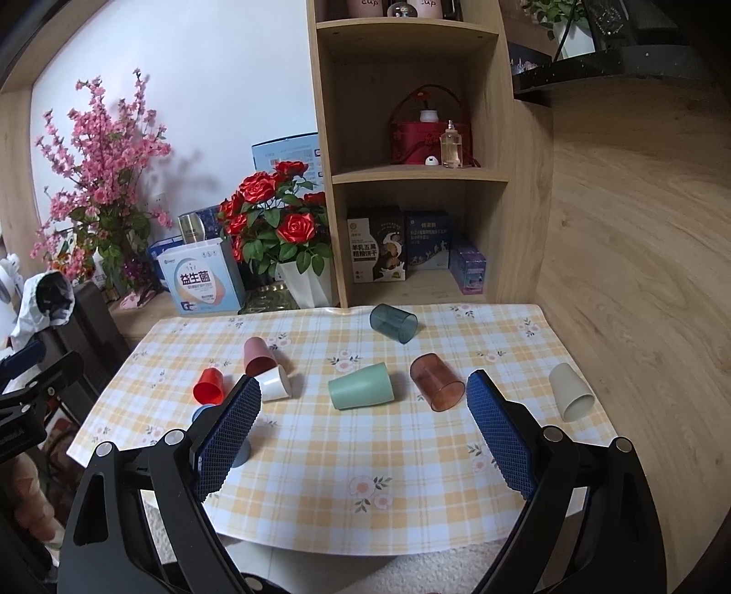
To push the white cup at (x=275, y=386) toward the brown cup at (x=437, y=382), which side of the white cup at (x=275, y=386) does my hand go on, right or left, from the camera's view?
left

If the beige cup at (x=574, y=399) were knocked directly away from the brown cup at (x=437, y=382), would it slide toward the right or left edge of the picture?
right

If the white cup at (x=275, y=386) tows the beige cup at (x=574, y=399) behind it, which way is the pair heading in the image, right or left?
left

